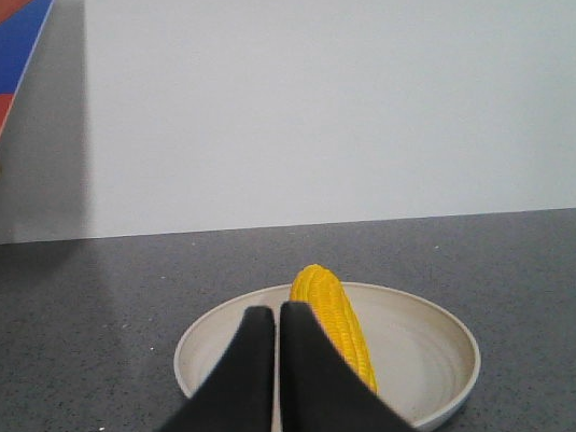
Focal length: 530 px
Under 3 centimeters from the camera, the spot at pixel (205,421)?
No.
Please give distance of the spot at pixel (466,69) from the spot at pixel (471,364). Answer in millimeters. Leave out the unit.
444
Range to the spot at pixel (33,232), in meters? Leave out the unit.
0.688
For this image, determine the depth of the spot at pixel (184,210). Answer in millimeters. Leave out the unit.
695
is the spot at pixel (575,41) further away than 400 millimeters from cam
Yes.
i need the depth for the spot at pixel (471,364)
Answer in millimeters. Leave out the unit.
325
